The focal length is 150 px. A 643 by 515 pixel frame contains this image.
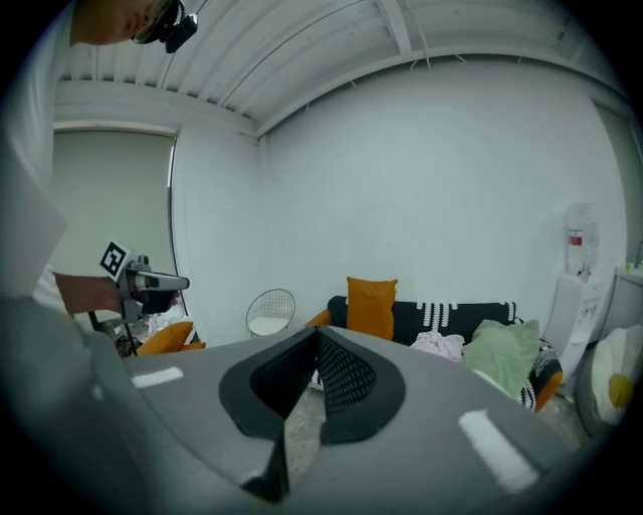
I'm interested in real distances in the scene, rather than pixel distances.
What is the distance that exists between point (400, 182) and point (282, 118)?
1.720 metres

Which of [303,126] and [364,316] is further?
[303,126]

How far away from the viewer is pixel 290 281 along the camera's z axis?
1972mm

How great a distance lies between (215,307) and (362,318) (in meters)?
1.590

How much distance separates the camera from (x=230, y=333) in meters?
1.604

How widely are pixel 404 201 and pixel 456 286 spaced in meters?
0.890

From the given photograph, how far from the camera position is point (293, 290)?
6.438 ft

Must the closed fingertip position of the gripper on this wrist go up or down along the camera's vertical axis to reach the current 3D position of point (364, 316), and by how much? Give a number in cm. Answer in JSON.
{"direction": "down", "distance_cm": 45.0}

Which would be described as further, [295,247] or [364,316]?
[295,247]

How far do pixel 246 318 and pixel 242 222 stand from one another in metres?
1.226

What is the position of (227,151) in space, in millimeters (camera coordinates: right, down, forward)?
(-1193, -1326, 1570)

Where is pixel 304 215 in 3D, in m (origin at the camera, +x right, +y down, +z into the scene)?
(-0.174, -0.449, 1.765)

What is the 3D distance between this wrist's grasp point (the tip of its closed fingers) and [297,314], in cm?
205.2

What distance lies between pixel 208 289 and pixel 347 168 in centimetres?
199.9

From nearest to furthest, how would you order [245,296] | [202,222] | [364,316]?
1. [364,316]
2. [202,222]
3. [245,296]

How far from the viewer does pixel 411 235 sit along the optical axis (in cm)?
123.9

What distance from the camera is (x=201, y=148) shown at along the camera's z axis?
129.9cm

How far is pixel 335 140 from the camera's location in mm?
1451

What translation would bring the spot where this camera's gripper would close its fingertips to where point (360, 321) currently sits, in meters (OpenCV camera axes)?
(0.335, 0.495, 1.034)

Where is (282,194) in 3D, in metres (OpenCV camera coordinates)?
(-0.482, -0.773, 1.885)

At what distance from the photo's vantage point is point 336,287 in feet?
5.519

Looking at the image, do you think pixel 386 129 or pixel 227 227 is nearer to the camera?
pixel 386 129

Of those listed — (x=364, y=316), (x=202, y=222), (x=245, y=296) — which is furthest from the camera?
(x=245, y=296)

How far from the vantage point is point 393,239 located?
1.334 meters

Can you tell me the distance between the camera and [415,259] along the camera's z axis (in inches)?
49.03

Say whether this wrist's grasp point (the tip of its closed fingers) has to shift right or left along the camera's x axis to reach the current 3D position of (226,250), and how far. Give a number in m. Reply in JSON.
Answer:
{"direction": "left", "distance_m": 1.099}

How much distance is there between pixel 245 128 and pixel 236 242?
163.1 cm
